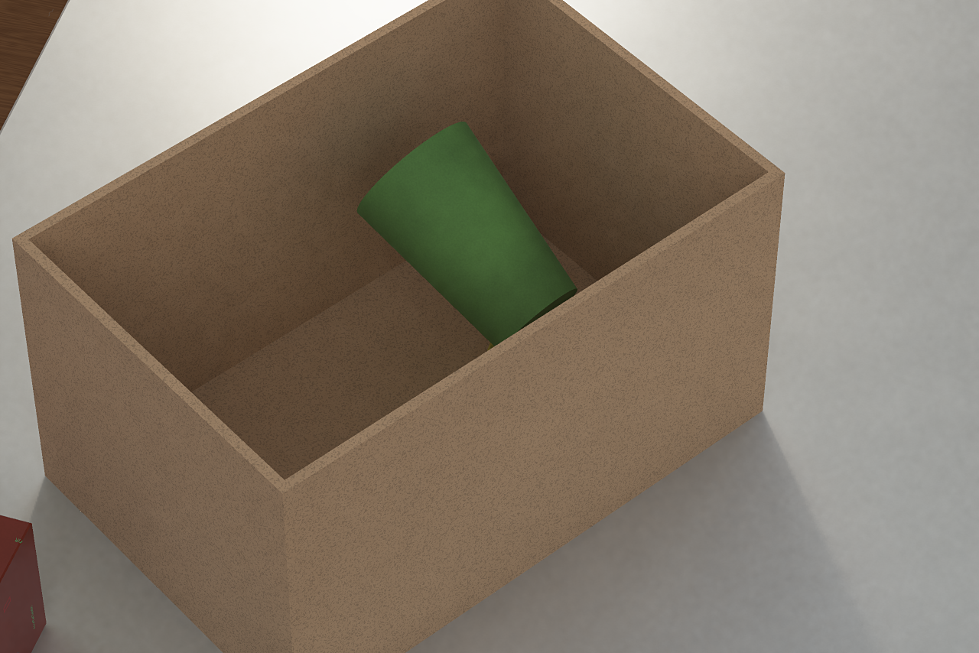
For this image, determine the depth of the cup at pixel <467, 234>. Answer in a sentence. -> Seen from the camera, the cup at pixel <467, 234> lies at a depth of 1.68 m.
For this image, determine the depth of point <615, 484>. Answer in a sentence. -> Seen from the camera, point <615, 484> lies at a depth of 1.71 m.
For this image, determine the depth of point <605, 271>. Answer in a sentence. -> Seen from the camera, point <605, 271> lies at a depth of 1.81 m.
For this image, determine the depth of point <453, 579>. Answer in a sentence. -> Seen from the camera, point <453, 579> lies at a depth of 1.66 m.
For this image, determine the depth of point <655, 47>. Answer in a sentence. -> Seen from the camera, point <655, 47> lies at a depth of 1.95 m.
For this image, determine the depth of point <235, 462>. Answer in a sentence. -> Seen from the camera, point <235, 462> lies at a depth of 1.54 m.
How far from the camera would you say point <739, 77> is? Answer in a sentence. -> The camera depth at point <739, 77> is 1.93 m.
Need depth of point <351, 346> from the camera. Answer in a sentence. -> The estimated depth of point <351, 346> from the camera is 1.79 m.
